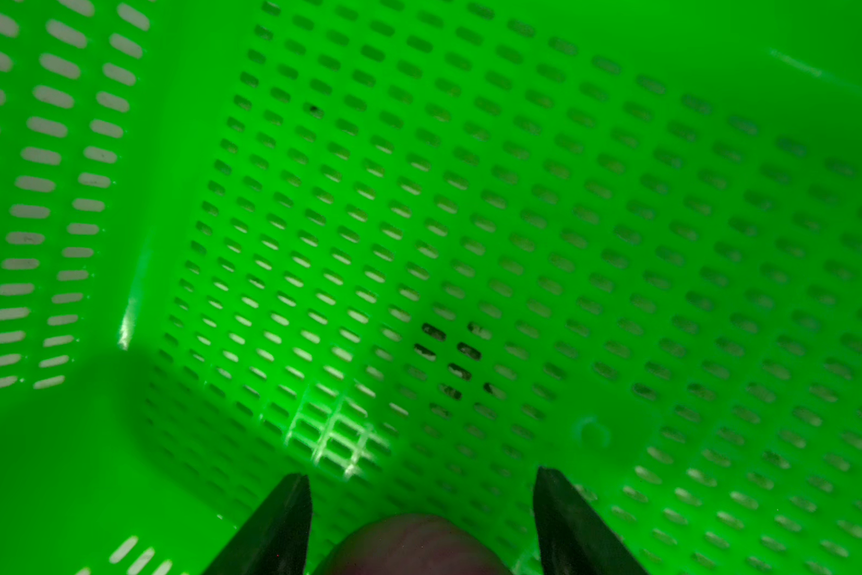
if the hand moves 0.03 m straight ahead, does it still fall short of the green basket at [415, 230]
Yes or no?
yes
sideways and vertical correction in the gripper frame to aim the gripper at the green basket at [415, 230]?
0.001 m to the right / 0.051 m up
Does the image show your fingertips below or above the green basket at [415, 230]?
below
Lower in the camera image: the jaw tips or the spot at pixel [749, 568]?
the spot at pixel [749, 568]
